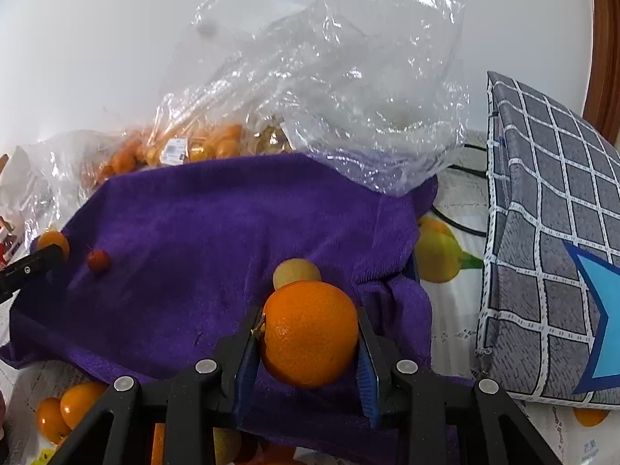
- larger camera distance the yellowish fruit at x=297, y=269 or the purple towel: purple towel
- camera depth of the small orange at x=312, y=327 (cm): 9.9
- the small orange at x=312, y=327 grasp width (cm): 3.6
